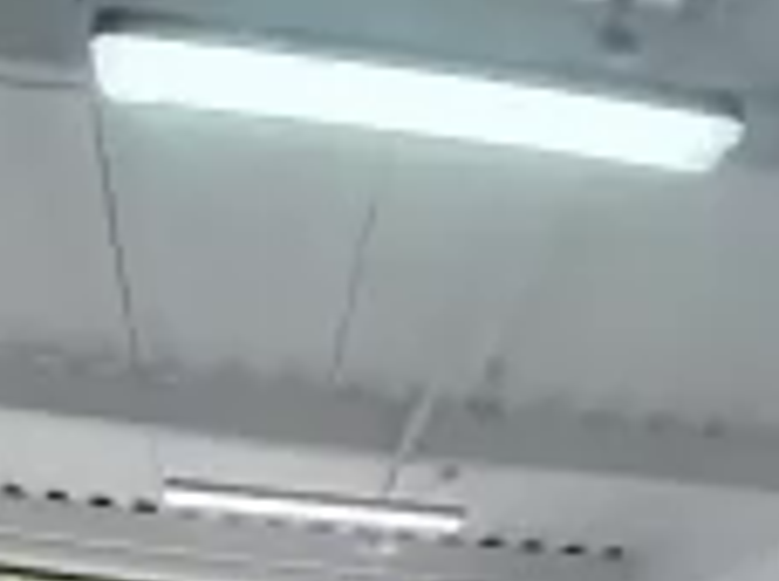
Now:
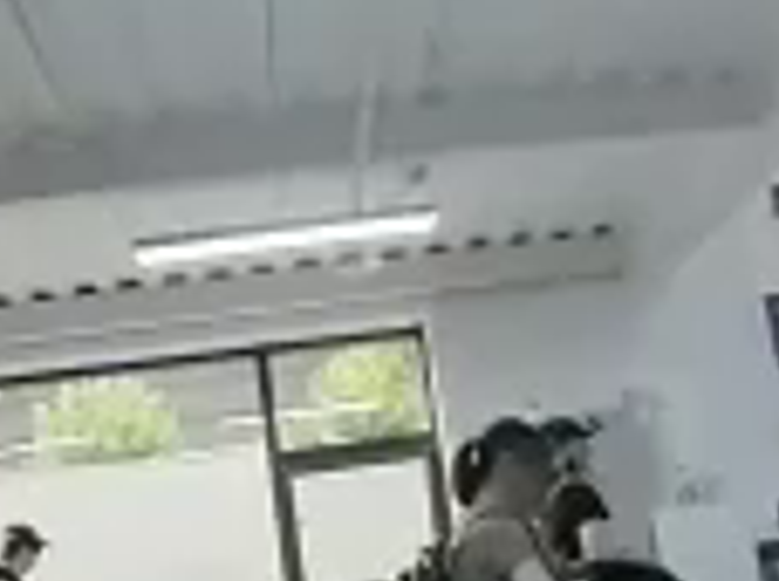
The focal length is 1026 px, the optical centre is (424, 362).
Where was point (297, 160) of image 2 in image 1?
[342, 441]
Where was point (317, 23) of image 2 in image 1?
[393, 323]
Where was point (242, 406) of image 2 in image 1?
out of view
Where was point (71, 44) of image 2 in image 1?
[158, 289]
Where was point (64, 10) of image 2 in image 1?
[161, 259]
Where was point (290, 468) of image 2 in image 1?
out of view
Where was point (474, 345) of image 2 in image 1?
out of view
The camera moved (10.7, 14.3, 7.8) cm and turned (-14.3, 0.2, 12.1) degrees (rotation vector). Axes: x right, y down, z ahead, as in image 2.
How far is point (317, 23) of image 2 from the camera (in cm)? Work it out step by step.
Same point in image 1: (393, 323)
Lens distortion: too large to triangulate
Depth by eye ≈ 305.8 cm
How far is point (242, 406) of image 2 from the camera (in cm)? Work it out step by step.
Same point in image 1: out of view, so can't triangulate
Depth by eye ≈ 491.7 cm
